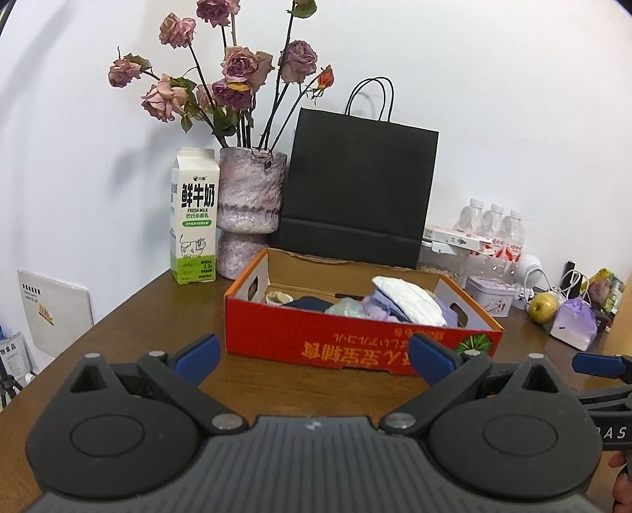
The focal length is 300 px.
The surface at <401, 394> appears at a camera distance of 0.286 m.
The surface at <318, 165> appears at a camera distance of 0.488 m.
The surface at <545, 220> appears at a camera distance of 0.606 m.
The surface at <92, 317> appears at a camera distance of 0.695 m.
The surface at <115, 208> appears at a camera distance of 0.610 m.
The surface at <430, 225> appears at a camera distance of 0.577 m.
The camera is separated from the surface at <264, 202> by 0.495 m.
